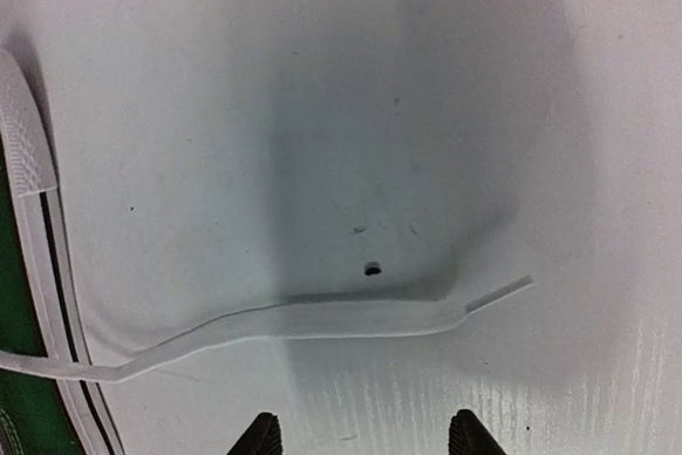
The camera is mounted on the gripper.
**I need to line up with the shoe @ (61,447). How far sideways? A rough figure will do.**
Left by 16cm.

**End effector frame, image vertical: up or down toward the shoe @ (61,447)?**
Down.

